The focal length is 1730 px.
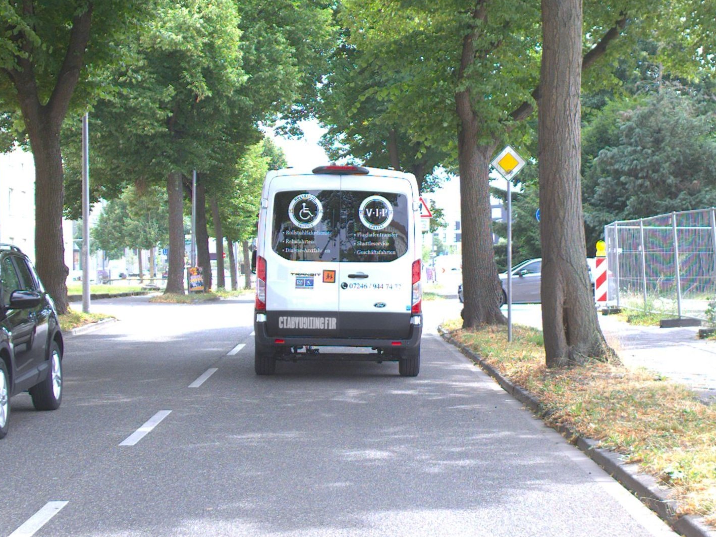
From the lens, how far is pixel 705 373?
19.6 m

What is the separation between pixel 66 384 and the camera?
1703 cm

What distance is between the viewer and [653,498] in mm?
10586

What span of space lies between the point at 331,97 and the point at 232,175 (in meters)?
8.46

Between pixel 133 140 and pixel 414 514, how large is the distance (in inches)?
1928

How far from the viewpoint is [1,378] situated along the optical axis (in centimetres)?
1399

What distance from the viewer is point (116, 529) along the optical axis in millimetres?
9360

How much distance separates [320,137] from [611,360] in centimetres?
4799

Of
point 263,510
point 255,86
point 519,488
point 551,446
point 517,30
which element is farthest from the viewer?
point 255,86

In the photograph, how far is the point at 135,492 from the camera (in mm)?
10923

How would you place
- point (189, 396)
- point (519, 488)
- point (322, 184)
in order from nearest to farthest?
point (519, 488) < point (189, 396) < point (322, 184)

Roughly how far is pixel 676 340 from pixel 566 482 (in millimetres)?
15932

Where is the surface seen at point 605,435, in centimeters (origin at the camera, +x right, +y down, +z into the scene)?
(191, 128, 1334)

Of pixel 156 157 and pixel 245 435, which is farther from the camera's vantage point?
pixel 156 157

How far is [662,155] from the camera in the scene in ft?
191

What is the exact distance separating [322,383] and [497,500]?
31.1 feet

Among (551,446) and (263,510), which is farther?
(551,446)

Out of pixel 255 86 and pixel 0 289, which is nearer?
pixel 0 289

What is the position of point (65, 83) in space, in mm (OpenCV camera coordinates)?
(-5964, -3746, 35332)

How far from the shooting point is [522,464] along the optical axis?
12.5 m

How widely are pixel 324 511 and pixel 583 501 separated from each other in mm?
1645

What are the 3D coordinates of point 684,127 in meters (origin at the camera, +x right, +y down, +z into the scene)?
(11.05, -4.72, 58.40)

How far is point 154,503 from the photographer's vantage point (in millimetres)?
10411
